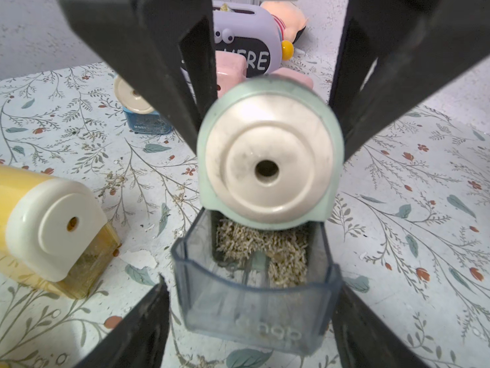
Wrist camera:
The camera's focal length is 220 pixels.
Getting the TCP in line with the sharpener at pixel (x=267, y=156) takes 0.5 centimetres right and 5.8 centimetres up.
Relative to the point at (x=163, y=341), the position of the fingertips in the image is higher.
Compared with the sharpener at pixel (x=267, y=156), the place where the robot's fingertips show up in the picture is lower.
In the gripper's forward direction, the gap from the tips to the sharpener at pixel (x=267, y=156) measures 0.8 centimetres.
